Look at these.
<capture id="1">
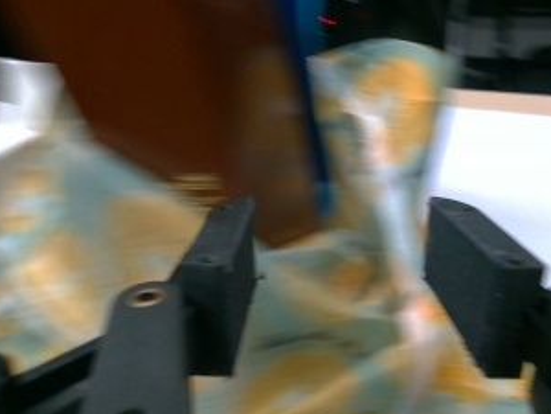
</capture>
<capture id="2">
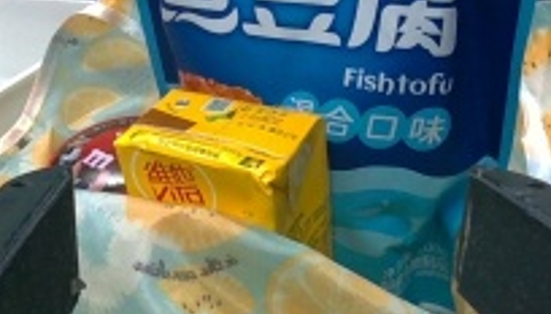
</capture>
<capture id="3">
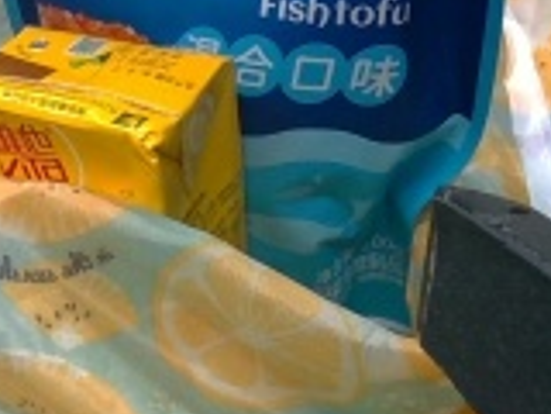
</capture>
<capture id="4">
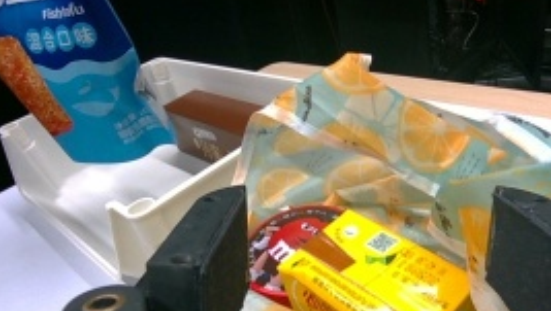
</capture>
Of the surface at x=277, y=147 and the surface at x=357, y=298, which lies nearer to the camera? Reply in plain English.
The surface at x=357, y=298 is in front.
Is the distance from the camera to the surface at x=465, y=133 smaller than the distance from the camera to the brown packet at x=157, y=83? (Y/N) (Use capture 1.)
N
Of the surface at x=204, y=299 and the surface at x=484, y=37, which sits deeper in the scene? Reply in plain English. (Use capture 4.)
It's the surface at x=484, y=37.
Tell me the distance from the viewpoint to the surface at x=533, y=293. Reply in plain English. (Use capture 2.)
Around 0.086 meters.
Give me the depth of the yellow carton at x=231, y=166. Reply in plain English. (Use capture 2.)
0.181 meters.
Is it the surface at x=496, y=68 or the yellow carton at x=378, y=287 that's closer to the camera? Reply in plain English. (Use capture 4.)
The closer one is the yellow carton at x=378, y=287.
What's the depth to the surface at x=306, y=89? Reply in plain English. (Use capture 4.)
It's 0.238 meters away.
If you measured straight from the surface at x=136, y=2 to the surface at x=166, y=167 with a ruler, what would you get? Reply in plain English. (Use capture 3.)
Estimated: 0.060 meters.
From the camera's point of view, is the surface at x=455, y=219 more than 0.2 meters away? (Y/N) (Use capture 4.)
N
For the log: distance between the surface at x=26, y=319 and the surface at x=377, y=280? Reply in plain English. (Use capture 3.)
Just about 0.116 meters.
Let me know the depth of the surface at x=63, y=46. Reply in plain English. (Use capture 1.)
The surface at x=63, y=46 sits about 0.119 meters away.
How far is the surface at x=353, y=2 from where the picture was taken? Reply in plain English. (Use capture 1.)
Approximately 1.629 meters.
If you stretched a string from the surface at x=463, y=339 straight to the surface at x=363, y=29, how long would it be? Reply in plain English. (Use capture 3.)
Estimated: 0.101 meters.
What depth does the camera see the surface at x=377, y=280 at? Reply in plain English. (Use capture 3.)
It's 0.238 meters away.
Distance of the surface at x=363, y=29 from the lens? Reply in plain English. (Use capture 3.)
0.183 meters or so.
